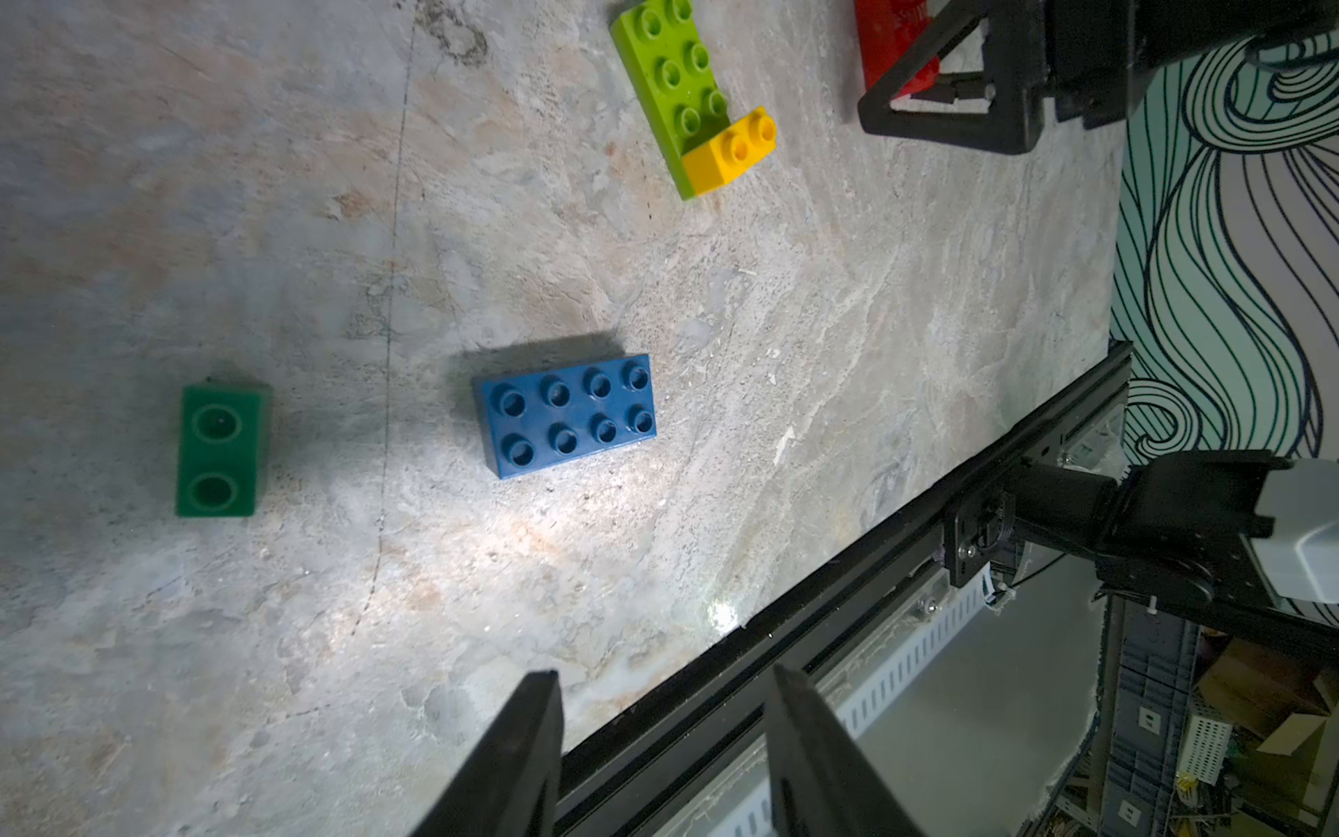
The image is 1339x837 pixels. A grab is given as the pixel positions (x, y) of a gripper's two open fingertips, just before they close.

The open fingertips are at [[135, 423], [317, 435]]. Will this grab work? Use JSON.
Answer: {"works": true}

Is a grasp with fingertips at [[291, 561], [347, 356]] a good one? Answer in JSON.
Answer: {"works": false, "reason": "slips"}

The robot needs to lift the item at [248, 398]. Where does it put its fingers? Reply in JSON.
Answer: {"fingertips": [[132, 438], [318, 448]]}

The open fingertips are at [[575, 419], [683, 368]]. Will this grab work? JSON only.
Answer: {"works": false, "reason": "finger_hits_object"}

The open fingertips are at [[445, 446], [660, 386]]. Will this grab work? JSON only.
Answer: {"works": true}

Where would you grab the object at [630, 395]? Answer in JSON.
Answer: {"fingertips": [[552, 333], [577, 477]]}

